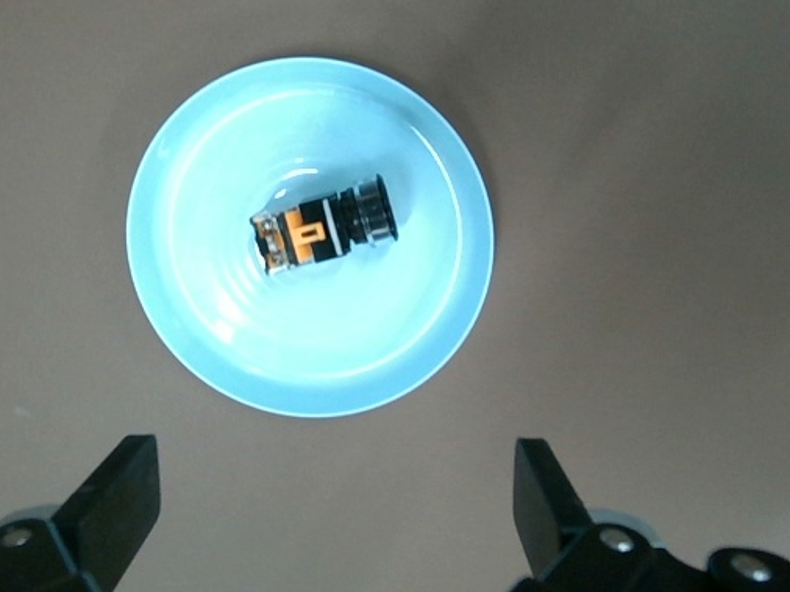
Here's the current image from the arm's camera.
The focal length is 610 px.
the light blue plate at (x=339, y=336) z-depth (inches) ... 12.9
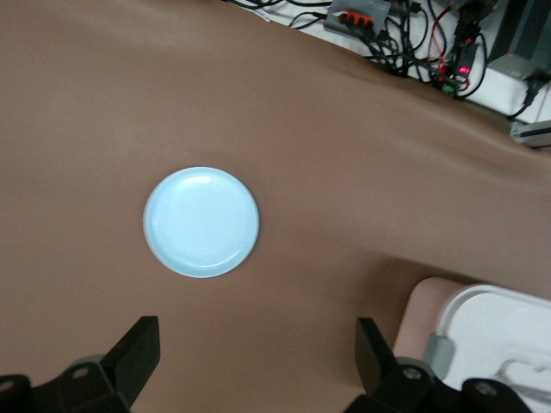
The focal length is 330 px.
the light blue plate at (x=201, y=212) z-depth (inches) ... 22.2
